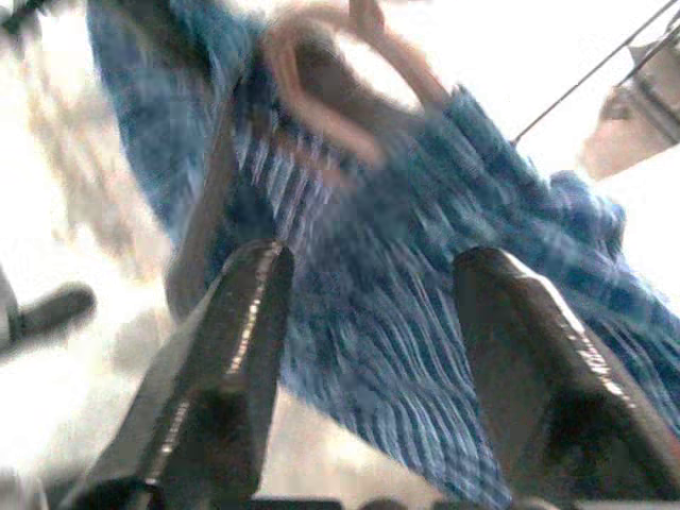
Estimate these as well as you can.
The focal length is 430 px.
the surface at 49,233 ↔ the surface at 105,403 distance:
33 cm
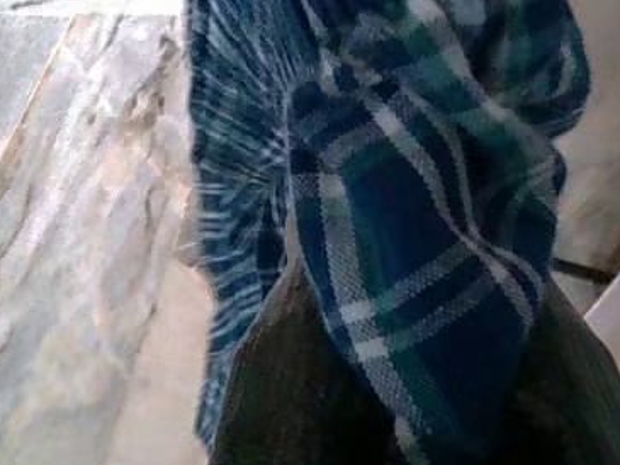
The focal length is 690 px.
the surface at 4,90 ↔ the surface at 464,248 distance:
119 cm
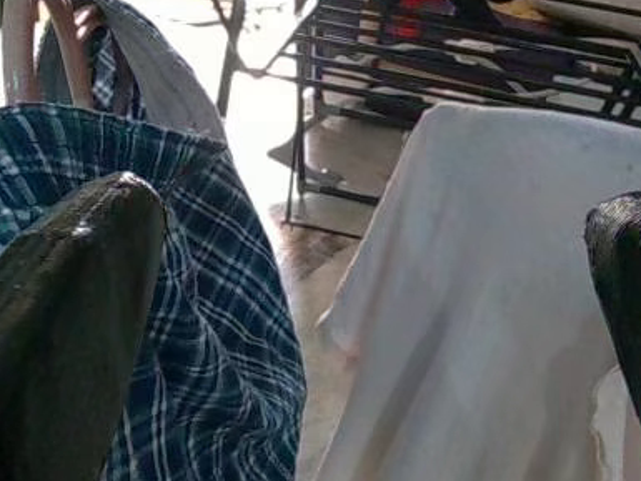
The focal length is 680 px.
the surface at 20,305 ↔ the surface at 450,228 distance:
28 cm
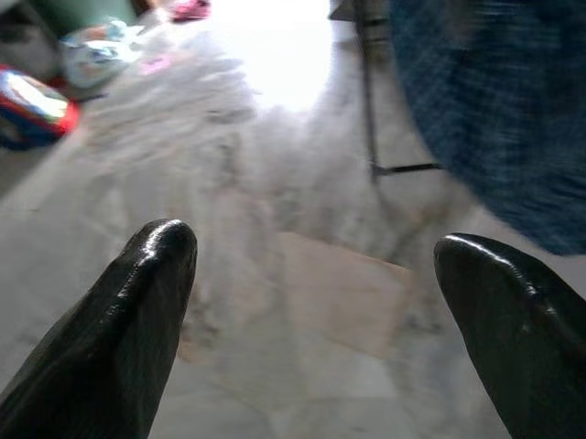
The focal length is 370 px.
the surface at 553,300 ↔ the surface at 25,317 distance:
116 cm
